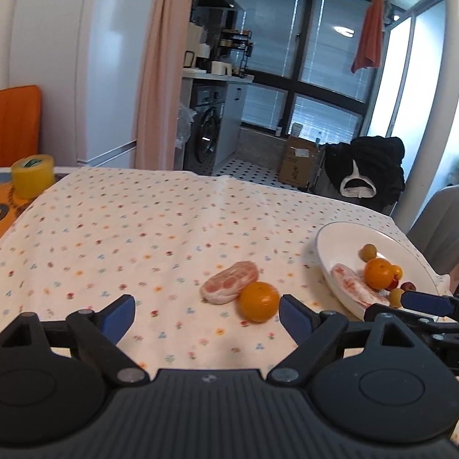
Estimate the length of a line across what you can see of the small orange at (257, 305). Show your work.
Actual size: about 3.9 cm
Edges: (255, 322), (261, 281)
Size in the image = sqrt((261 - 255)^2 + (322 - 281)^2) = 41 px
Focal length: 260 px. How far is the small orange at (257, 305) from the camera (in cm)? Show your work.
Distance = focal length * actual size / size in the image = 260 * 3.9 / 41 = 24.7 cm
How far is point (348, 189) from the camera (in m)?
1.08
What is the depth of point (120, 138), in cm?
100.2
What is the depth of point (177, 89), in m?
1.10
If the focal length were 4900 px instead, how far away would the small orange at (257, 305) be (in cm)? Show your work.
Distance = focal length * actual size / size in the image = 4900 * 3.9 / 41 = 466.1 cm
